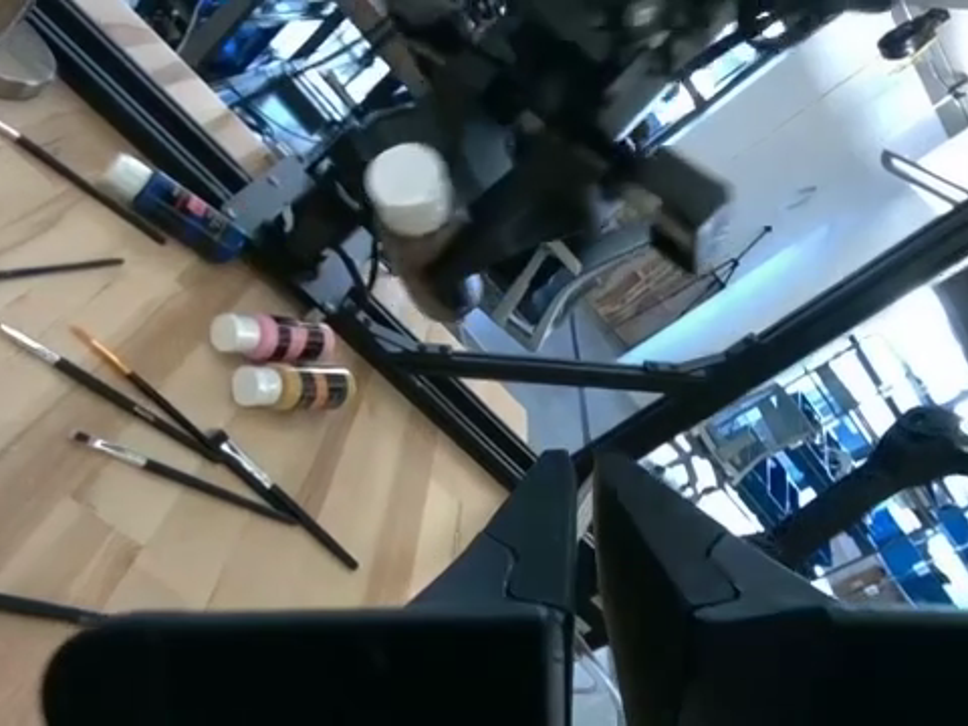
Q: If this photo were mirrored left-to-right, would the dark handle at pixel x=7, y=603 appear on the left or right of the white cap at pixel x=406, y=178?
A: Right.
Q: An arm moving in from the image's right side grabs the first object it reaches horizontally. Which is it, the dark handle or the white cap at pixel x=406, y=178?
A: The white cap.
